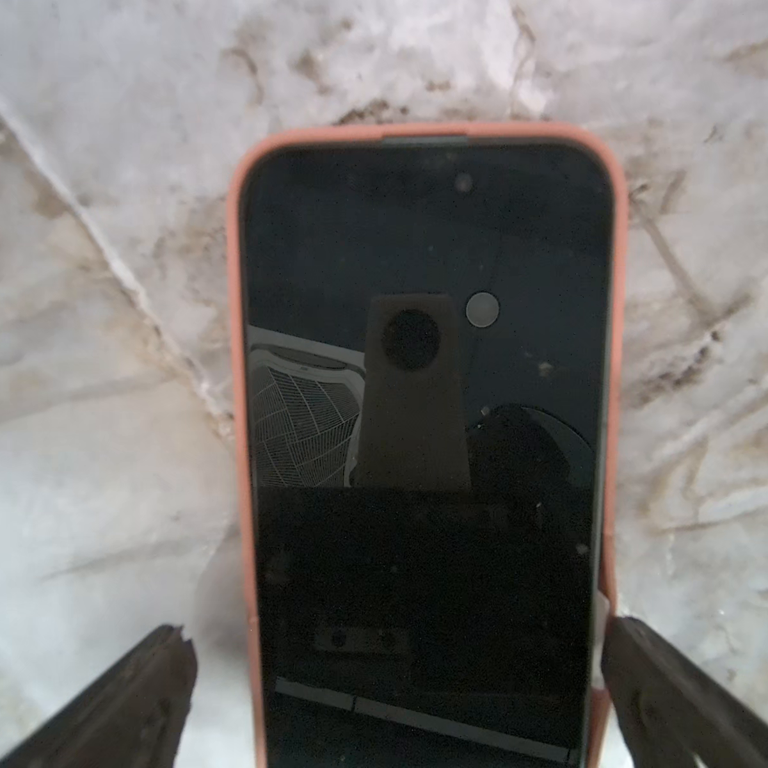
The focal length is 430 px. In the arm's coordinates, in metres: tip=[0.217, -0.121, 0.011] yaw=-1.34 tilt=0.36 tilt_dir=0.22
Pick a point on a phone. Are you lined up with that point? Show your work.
Phone: at (425, 249)
Going straight down, the gripper lands at: (400, 639)
Error right in the picture ≈ 0.006 m
Error up in the picture ≈ 0.078 m
Picture right, in the arm's axes = (cos(yaw), sin(yaw)) = (cos(-1.34), sin(-1.34)) = (0.229, -0.973)
Picture up, in the arm's axes = (-sin(yaw), cos(yaw)) = (0.973, 0.229)
Move = error right · picture right + error up · picture up = 0.006 · (0.229, -0.973) + 0.078 · (0.973, 0.229) = (0.077, 0.012) m
Goal = tip + move = (0.217, -0.121) + (0.077, 0.012) = (0.294, -0.109) m
Length of the move = √(0.077² + 0.012²) = 0.078 m
Lined up (within 0.02 m)? 0.078 ≥ 0.02, so no
